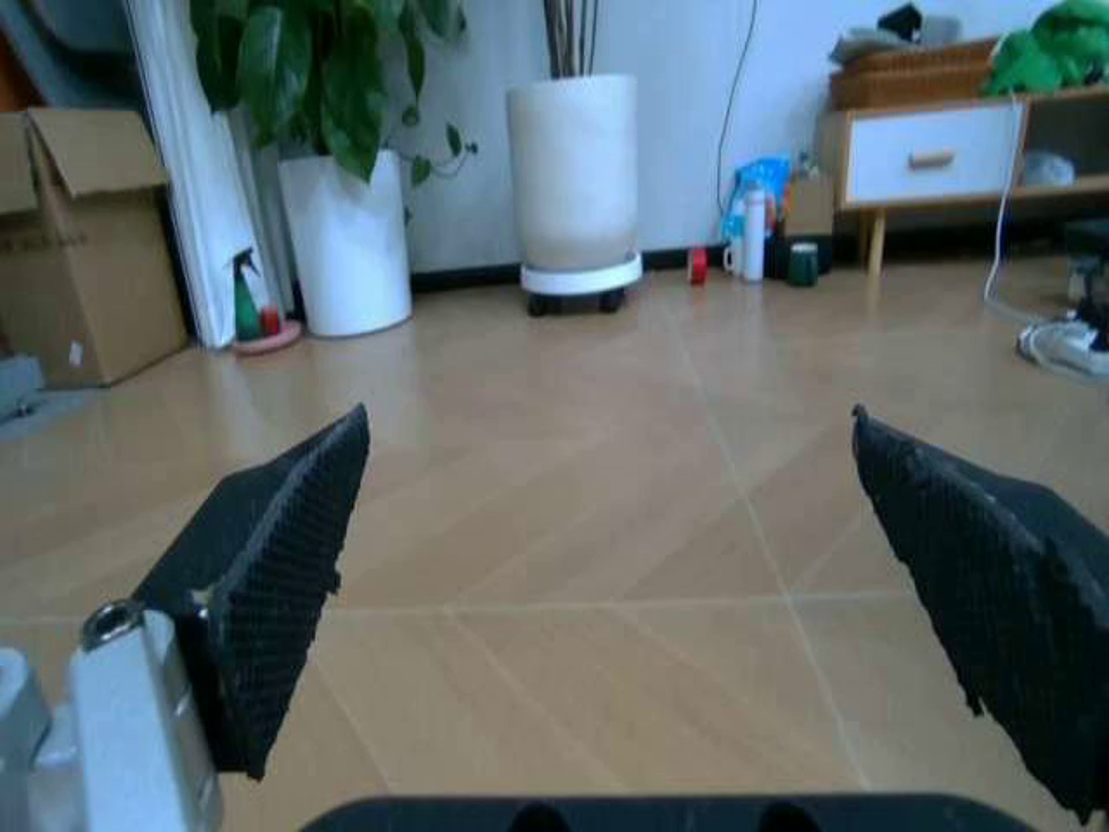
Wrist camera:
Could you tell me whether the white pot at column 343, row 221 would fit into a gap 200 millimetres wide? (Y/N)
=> N.
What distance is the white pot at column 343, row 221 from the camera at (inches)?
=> Estimated at 66.6 inches.
